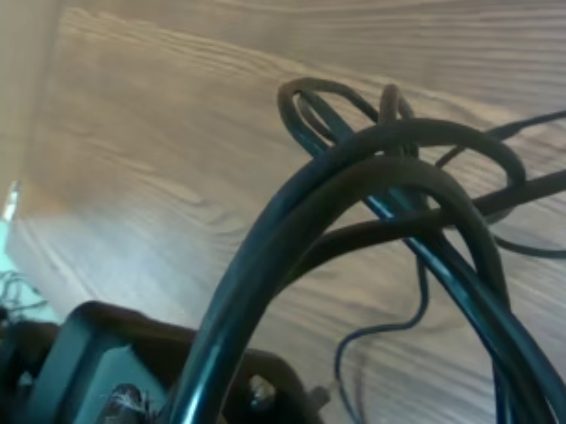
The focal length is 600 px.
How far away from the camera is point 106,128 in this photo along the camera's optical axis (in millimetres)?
788

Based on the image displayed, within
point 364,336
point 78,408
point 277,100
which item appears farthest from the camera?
point 277,100

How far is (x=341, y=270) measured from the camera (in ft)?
1.686

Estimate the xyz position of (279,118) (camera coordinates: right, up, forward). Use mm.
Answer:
(-5, 88, 574)

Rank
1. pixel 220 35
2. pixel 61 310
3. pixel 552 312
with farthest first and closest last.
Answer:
pixel 61 310 > pixel 220 35 > pixel 552 312

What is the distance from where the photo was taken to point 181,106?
0.676m

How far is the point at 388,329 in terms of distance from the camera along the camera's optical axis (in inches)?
18.94

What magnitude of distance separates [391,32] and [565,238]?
0.206 meters

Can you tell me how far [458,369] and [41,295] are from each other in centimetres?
65.4

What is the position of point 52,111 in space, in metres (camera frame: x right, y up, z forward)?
(-0.365, 0.160, 0.903)

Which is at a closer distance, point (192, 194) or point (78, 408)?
point (78, 408)

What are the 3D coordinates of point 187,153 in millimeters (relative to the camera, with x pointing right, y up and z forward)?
(-108, 65, 664)

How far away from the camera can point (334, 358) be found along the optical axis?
51.1 cm

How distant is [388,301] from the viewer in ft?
1.585

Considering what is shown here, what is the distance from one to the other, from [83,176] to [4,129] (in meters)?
0.225

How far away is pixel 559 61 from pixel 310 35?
0.216 meters

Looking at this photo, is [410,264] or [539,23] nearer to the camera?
[539,23]

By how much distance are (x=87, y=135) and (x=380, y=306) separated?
0.515m

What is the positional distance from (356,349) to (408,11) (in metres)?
0.271

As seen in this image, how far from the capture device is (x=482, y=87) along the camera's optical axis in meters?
0.449

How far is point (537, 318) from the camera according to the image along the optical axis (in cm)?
41.2

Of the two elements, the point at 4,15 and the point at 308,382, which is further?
the point at 4,15

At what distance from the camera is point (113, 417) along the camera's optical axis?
7.5 cm
